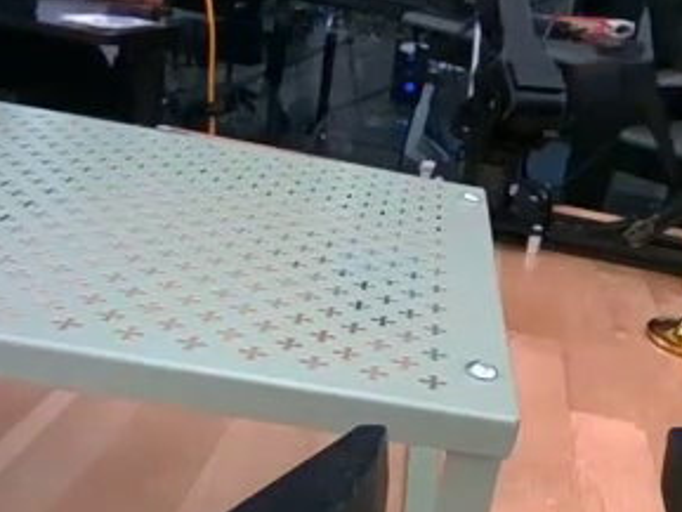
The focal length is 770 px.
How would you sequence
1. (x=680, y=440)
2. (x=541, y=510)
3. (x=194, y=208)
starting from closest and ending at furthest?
(x=680, y=440)
(x=194, y=208)
(x=541, y=510)

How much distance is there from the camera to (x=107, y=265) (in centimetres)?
25.1

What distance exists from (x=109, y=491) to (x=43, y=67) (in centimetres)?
220.1

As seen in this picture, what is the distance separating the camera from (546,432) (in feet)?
1.43

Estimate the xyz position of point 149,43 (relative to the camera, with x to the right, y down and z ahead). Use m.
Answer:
(-0.510, -0.575, 2.248)

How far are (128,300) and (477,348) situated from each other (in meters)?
0.10

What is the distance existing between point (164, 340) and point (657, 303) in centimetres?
55.8

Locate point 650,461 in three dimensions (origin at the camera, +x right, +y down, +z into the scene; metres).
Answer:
(0.181, 0.120, 0.419)

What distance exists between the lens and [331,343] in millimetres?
219

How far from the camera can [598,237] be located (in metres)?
0.75

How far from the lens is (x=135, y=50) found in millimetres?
2323

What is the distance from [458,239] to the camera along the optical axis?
1.047 ft

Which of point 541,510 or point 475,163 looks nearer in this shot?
point 541,510

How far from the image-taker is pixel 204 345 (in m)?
0.21

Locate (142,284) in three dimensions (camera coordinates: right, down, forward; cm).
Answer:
(-5.8, 0.9, 24.1)

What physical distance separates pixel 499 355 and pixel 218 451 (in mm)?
206

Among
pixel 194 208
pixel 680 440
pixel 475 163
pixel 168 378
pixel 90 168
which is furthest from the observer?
pixel 475 163

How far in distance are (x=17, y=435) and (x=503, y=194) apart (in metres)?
0.49

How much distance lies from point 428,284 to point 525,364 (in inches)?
10.65

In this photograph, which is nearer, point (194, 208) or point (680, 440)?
point (680, 440)

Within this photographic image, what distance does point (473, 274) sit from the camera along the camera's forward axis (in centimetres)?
28.4

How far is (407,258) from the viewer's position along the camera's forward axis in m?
0.29

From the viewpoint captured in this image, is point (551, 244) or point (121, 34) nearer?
point (551, 244)
